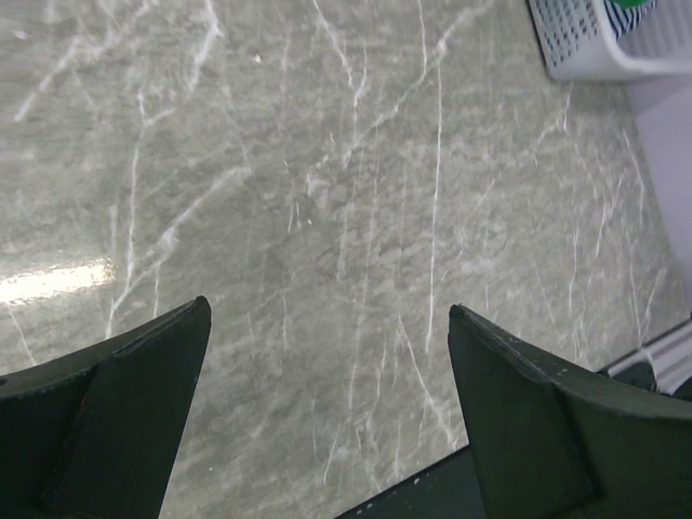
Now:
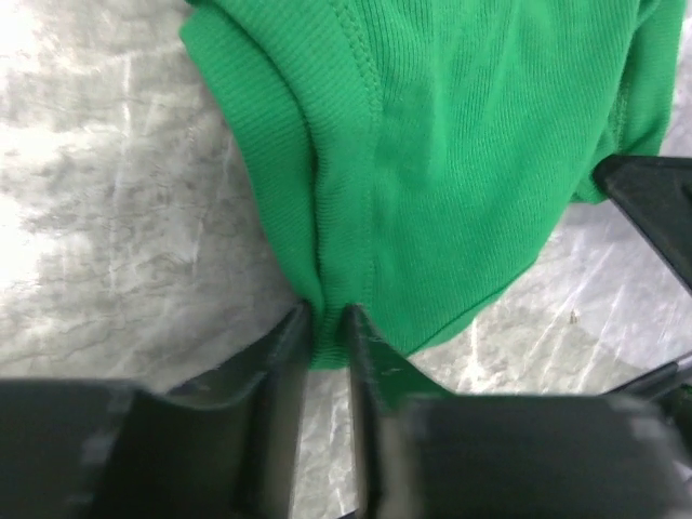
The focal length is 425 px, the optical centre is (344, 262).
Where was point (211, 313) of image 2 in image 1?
[292, 394]
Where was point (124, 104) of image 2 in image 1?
[249, 328]
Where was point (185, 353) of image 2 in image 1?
[285, 412]
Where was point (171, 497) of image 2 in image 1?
on the gripper
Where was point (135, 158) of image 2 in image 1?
[256, 344]
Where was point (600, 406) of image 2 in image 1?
on the gripper
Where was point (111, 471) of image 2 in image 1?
on the gripper
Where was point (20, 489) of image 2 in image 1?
on the gripper
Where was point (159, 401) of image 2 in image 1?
on the gripper
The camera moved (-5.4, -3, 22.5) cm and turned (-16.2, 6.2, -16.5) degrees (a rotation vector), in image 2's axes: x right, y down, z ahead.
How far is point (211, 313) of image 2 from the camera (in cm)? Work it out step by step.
In image 1: (292, 394)
Lens distortion: small
Corrected for the turn = (292, 394) rotated by (16.2, -6.2, 16.5) degrees = (230, 247)
Disparity in y = 247 - 313 = -66 px
Pixels from centre = 247 - 262 = -15 px
Depth = (focal length * move down - pixels from centre * move ahead) / disparity = (425 * (-3) - (-15) * 22.5) / (-66) = (-1275 - (-337.5)) / (-66) = -937.5 / (-66) = 14.2 cm
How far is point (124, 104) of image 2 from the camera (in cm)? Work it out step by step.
In image 1: (249, 328)
Lens distortion: small
Corrected for the turn = (249, 328) rotated by (16.2, -6.2, 16.5) degrees = (201, 171)
Disparity in x = 201 - 124 = 77 px
Pixels from centre = 201 - 344 = -143 px
Depth = (focal length * move right - pixels from centre * move ahead) / disparity = (425 * (-5.4) - (-143) * 22.5) / 77 = (-2295 - (-3217.5)) / 77 = 922.5 / 77 = 12.0 cm
